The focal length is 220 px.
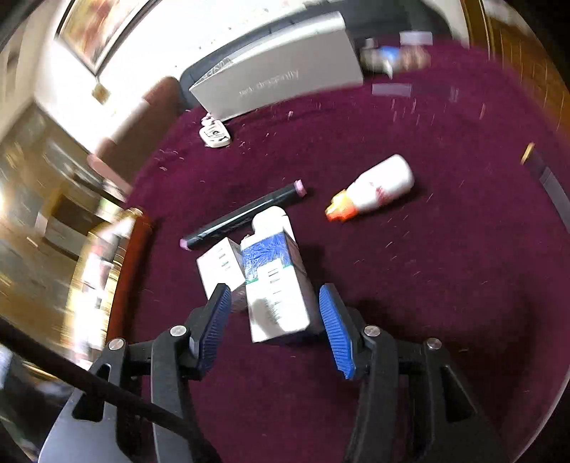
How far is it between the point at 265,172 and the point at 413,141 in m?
0.164

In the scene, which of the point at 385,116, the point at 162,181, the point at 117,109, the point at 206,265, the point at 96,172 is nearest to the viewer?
the point at 206,265

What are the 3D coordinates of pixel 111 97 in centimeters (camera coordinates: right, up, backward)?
(-174.3, 146.7, -151.2)

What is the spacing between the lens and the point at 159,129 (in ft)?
4.283

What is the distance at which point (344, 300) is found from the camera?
0.456ft

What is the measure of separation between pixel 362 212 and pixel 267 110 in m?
0.257

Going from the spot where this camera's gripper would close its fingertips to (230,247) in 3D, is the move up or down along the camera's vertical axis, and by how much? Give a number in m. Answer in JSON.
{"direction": "up", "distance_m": 0.026}

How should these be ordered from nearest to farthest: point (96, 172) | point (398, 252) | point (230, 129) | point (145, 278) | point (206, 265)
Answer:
1. point (398, 252)
2. point (206, 265)
3. point (145, 278)
4. point (230, 129)
5. point (96, 172)

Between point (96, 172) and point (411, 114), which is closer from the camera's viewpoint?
point (411, 114)

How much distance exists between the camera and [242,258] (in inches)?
6.40

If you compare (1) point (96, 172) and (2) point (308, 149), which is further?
(1) point (96, 172)

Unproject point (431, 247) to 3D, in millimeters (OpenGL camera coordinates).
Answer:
(108, -9, -123)

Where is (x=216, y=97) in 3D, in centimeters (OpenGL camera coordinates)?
(-9.9, 23.6, -31.8)

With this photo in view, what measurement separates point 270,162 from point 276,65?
0.516ft

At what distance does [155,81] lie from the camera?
140.8cm

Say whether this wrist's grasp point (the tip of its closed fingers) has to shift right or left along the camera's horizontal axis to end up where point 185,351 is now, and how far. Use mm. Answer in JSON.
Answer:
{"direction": "left", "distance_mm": 35}

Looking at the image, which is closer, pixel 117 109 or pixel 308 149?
pixel 308 149

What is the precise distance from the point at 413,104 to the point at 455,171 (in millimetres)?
111

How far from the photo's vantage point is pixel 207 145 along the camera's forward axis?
1.193ft

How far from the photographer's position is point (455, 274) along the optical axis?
0.106 m

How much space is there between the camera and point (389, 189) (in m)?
0.133

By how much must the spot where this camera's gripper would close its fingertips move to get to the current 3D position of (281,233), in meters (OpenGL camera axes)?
(0.004, 0.037, -0.014)

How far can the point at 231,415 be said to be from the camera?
0.419ft

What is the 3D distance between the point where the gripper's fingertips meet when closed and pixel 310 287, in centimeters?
2.5

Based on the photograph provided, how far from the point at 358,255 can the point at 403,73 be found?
0.285 m

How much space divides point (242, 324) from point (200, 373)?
10.6 cm

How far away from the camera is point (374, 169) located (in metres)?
0.144
